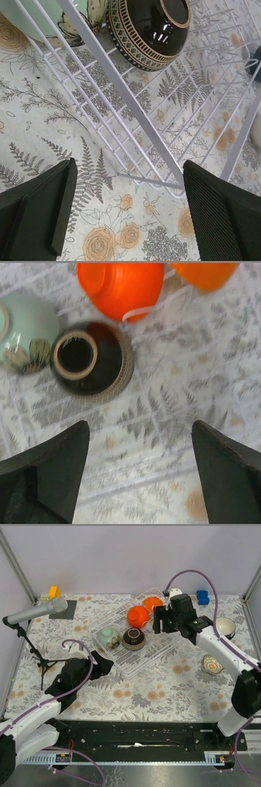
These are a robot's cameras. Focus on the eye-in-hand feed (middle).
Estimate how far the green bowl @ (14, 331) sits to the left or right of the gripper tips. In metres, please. It comes to 0.155 m left.
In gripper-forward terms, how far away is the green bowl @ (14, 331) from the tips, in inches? Around 6.5 in forward.
